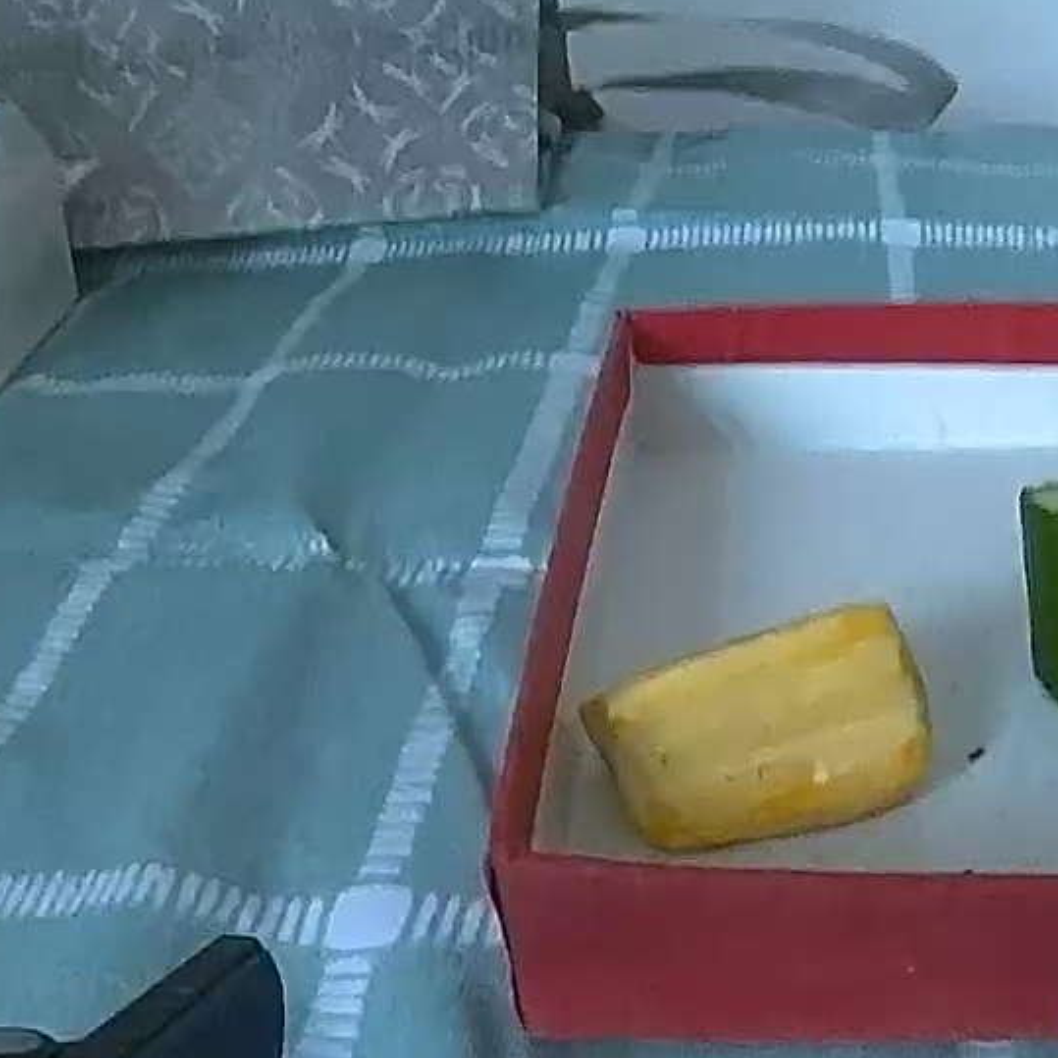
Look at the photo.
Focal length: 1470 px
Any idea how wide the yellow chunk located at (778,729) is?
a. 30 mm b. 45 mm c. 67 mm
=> a
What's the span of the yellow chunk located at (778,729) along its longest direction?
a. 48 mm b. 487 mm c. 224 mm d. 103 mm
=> a
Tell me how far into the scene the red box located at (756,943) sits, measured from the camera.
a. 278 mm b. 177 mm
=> b
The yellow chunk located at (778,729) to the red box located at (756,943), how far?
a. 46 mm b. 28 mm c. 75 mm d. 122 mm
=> a
